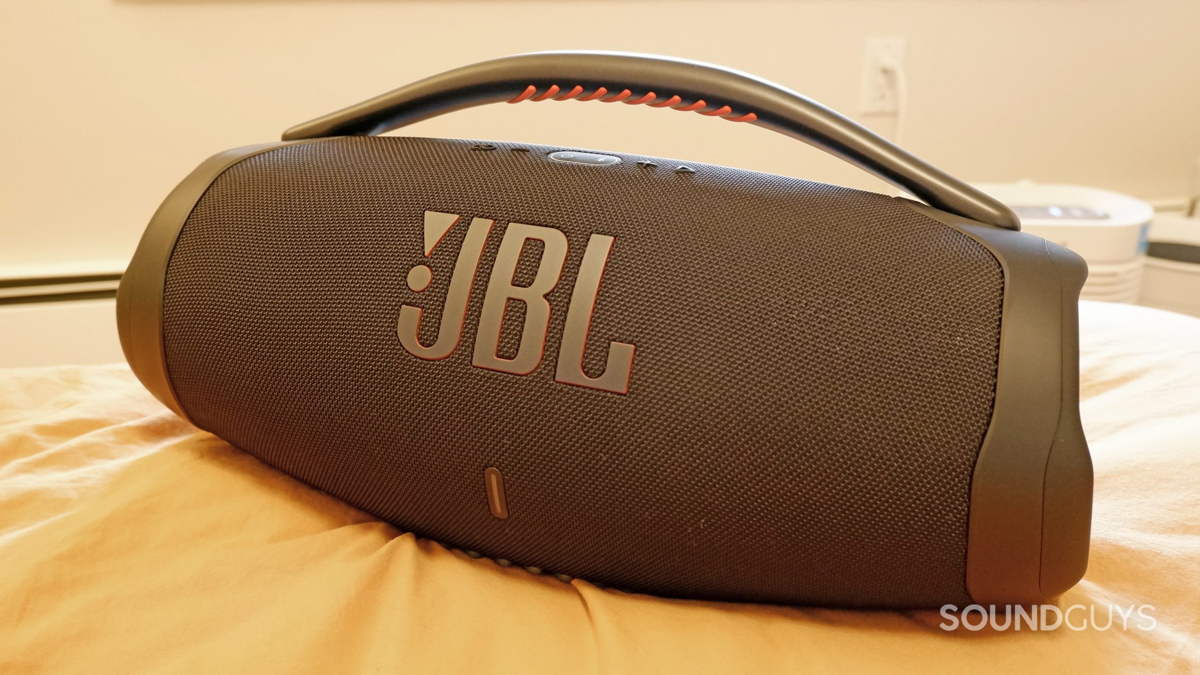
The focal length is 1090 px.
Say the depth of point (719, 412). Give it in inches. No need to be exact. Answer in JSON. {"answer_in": 19}
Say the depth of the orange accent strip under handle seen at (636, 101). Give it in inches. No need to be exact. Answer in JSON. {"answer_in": 24}
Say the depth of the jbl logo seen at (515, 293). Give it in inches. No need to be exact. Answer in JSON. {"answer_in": 20}
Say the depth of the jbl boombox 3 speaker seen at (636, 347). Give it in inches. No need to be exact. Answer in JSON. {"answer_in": 20}
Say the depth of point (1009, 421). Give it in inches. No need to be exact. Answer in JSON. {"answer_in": 19}
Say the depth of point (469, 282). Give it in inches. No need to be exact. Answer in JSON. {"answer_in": 21}
